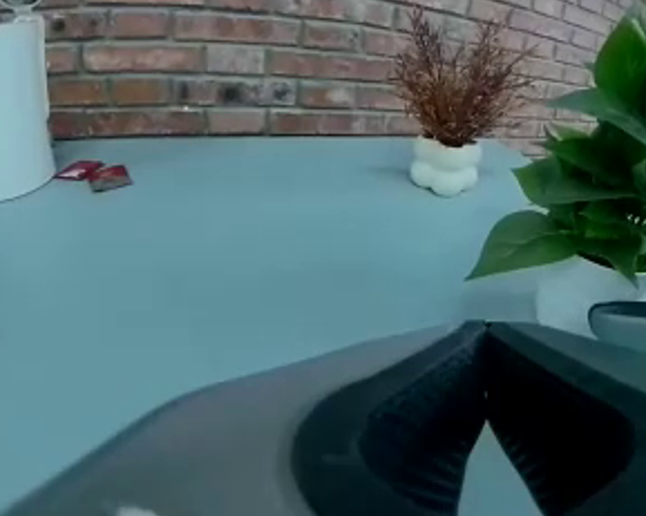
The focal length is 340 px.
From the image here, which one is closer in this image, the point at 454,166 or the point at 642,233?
the point at 642,233

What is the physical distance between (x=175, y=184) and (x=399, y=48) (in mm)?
483

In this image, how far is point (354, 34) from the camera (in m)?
0.575

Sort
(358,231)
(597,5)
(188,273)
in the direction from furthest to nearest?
(597,5)
(358,231)
(188,273)

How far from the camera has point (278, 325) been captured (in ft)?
0.943

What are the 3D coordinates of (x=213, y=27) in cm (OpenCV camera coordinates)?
(-22.7, -38.2, 54.8)

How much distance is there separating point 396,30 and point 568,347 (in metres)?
0.693

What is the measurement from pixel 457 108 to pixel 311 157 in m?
0.276

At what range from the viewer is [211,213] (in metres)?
0.429

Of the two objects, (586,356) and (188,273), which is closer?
(586,356)

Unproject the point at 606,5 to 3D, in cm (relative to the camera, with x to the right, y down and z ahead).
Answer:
(75.0, -70.8, 53.4)

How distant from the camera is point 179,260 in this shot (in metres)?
0.355

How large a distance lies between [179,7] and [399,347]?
676 millimetres

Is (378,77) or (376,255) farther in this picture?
(378,77)

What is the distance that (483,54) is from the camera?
14.52 inches

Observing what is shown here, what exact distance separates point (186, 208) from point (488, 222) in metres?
0.377

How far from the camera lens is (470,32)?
0.583 metres

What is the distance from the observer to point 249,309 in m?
0.302

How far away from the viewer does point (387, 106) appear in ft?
2.191

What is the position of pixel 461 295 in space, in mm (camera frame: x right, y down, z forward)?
(122, 39, 298)

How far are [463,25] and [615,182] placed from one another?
2.109 ft

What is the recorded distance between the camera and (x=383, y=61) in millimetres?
611

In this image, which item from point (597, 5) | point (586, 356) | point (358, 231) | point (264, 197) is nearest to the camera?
point (586, 356)
